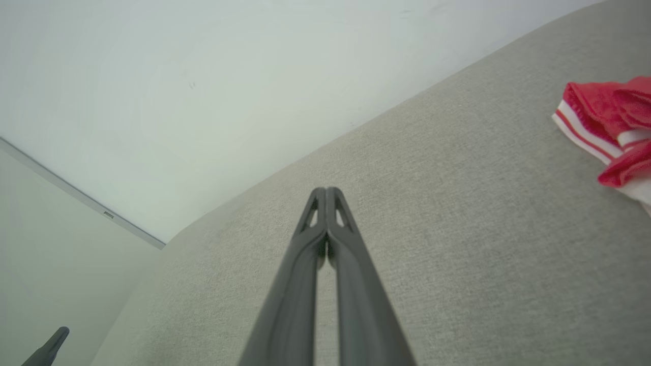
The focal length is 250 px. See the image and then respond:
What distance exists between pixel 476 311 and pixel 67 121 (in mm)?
1083

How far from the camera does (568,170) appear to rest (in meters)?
0.19

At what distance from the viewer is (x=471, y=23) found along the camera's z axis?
49.7 cm

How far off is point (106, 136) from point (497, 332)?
1.01m

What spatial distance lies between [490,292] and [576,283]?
4.9 cm

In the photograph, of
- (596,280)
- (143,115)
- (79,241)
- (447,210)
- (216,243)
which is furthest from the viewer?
(79,241)

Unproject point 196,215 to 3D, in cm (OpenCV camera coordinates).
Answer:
(-48.8, 13.2, 95.0)

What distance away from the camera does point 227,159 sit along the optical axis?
2.514 ft

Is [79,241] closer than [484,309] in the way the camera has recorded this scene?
No

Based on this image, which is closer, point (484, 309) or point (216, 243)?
point (484, 309)

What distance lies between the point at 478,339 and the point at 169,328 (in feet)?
1.33

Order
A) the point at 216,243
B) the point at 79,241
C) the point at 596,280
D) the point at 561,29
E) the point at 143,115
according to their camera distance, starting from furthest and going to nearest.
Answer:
the point at 79,241
the point at 143,115
the point at 216,243
the point at 561,29
the point at 596,280

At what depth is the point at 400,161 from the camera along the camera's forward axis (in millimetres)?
312

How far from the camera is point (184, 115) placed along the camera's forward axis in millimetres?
683

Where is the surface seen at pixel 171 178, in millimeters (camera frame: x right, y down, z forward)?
(-517, -7, 839)

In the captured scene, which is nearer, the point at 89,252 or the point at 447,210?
the point at 447,210

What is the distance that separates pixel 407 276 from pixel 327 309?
0.08 metres

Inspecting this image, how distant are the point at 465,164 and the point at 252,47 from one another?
1.715 feet

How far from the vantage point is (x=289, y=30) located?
0.53 meters

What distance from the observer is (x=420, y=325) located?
0.18 metres

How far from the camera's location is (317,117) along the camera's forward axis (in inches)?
25.70

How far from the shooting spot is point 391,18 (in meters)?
0.51

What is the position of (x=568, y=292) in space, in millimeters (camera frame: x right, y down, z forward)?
(148, 67, 143)
